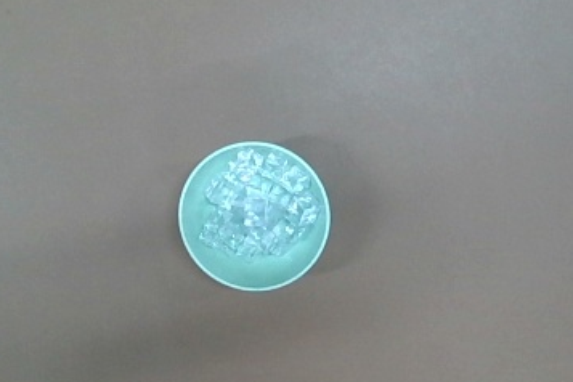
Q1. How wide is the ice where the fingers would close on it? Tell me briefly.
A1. Roughly 9.7 cm.

